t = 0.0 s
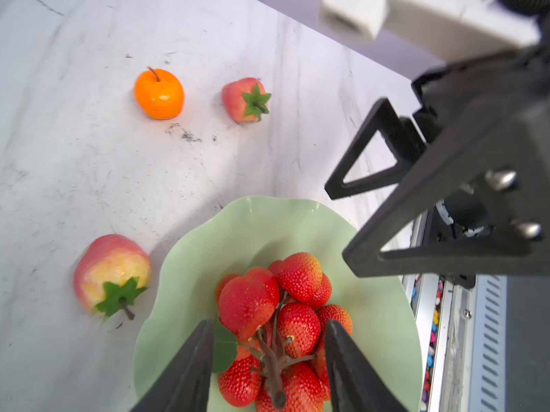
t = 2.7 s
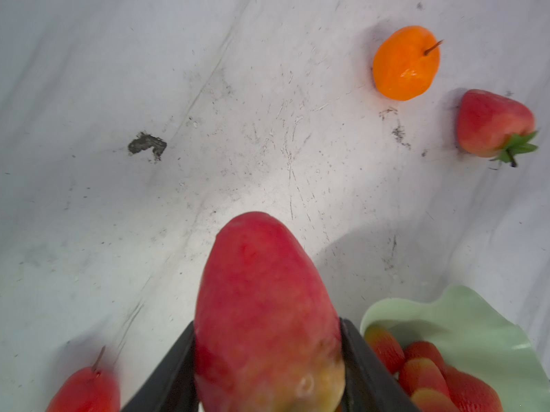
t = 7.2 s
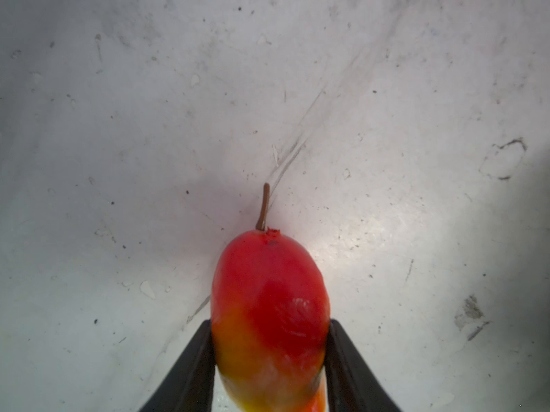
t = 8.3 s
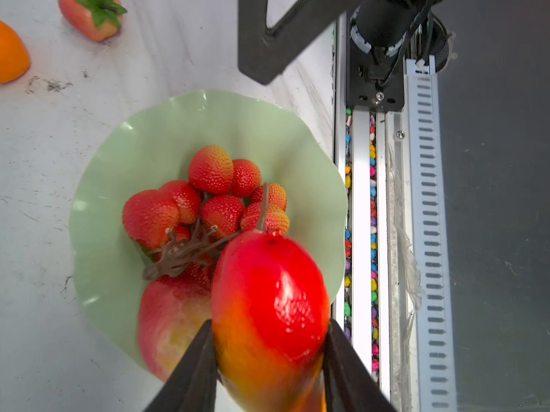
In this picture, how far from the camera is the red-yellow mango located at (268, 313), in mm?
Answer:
75
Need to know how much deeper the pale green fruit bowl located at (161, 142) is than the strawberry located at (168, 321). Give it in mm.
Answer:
67
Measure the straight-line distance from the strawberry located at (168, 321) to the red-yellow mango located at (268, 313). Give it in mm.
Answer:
110
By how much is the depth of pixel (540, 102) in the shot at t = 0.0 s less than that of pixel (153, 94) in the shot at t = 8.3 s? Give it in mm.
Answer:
204
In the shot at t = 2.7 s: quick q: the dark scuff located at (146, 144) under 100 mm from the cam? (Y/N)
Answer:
N
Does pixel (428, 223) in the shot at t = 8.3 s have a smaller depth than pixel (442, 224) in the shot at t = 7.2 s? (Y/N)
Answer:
N
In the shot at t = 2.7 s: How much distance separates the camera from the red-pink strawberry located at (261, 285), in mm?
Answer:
79
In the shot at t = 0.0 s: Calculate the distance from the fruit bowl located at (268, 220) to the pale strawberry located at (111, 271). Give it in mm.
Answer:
142
